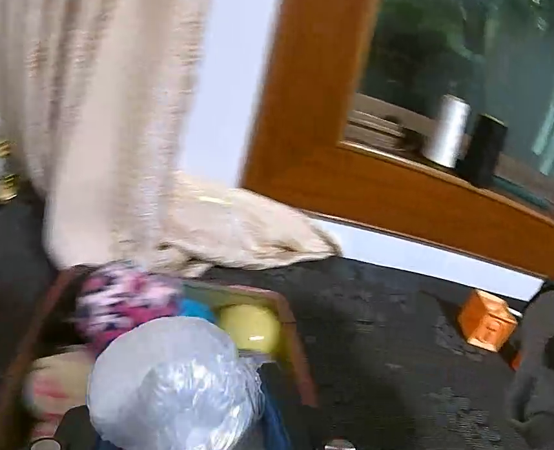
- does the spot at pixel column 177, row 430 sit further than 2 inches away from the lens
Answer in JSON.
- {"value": true}
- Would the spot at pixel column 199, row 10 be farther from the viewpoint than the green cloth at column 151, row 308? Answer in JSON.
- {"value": null}
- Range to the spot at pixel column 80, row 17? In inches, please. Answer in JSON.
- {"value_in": 10.2}
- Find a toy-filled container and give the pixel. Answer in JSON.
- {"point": [292, 325]}
